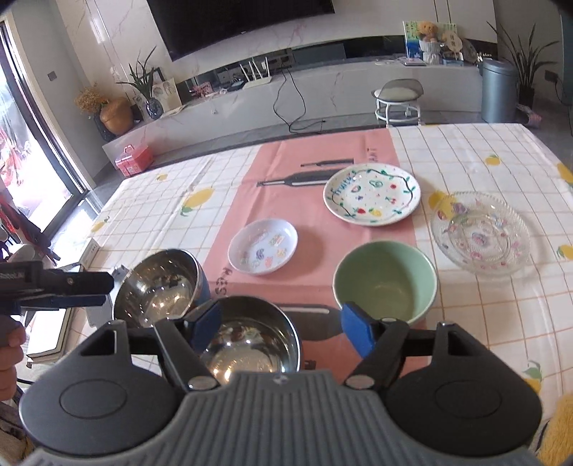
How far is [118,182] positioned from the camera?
2.009m

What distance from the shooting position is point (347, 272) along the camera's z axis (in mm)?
259

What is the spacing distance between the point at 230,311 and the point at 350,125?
4.945ft

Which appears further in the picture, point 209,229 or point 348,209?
point 209,229

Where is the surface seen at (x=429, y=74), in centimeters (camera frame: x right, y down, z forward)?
(89.3, -100.7, 121.1)

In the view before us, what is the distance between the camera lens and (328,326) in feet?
0.885

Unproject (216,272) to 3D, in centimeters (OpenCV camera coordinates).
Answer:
(-9.2, 4.3, 36.6)

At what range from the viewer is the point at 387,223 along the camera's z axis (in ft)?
1.064

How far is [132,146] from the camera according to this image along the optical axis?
6.095 feet

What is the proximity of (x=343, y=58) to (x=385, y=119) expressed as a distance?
663 millimetres

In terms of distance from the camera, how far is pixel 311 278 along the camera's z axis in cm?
31.8

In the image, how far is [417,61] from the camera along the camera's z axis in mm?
1270

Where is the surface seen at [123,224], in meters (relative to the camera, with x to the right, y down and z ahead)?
(-0.371, -0.039, 0.552)

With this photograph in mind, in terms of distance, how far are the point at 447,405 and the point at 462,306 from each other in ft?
0.818

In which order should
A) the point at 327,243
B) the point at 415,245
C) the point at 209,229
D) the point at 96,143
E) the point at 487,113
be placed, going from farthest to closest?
1. the point at 96,143
2. the point at 487,113
3. the point at 209,229
4. the point at 327,243
5. the point at 415,245

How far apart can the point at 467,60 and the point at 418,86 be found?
60.7 cm

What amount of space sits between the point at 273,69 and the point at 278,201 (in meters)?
1.633

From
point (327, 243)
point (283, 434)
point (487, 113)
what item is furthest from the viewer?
point (487, 113)

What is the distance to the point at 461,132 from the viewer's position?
1.481 feet

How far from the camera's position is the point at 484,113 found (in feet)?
3.861

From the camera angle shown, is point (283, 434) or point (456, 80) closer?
point (283, 434)

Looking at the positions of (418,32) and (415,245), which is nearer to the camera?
(415,245)

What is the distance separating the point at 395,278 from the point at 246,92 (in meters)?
1.699
